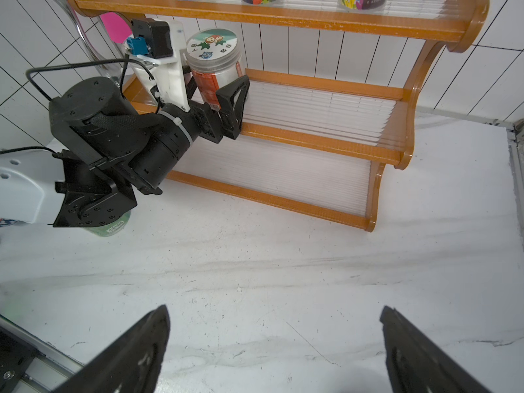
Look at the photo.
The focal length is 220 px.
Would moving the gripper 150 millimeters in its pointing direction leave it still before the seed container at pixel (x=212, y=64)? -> yes
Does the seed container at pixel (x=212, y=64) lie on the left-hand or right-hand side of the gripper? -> left
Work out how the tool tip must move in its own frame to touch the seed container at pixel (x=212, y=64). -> left 87 millimeters, up 104 millimeters, forward 284 millimeters
